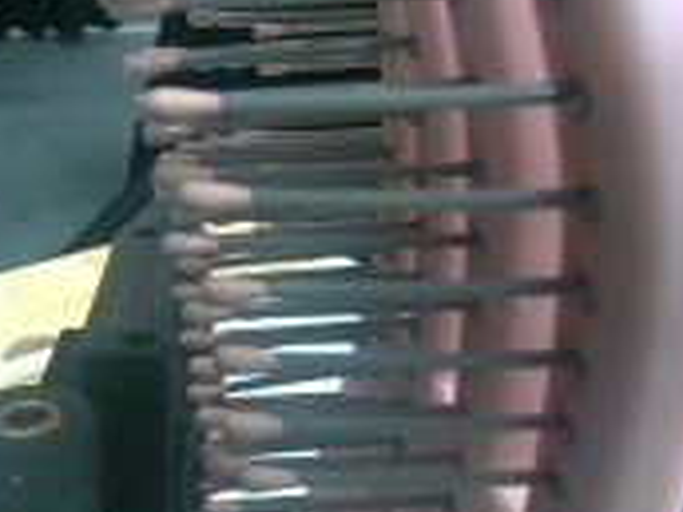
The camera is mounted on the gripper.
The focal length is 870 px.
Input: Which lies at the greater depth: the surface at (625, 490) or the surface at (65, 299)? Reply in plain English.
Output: The surface at (65, 299), it's more distant.
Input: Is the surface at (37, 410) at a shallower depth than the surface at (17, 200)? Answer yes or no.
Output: Yes
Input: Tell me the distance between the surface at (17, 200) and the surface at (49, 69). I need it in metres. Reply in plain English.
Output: Approximately 0.709 m.
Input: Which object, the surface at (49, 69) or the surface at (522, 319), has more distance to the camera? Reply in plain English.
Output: The more distant is the surface at (49, 69).
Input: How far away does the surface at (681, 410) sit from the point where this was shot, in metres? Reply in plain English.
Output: That's 0.062 m.
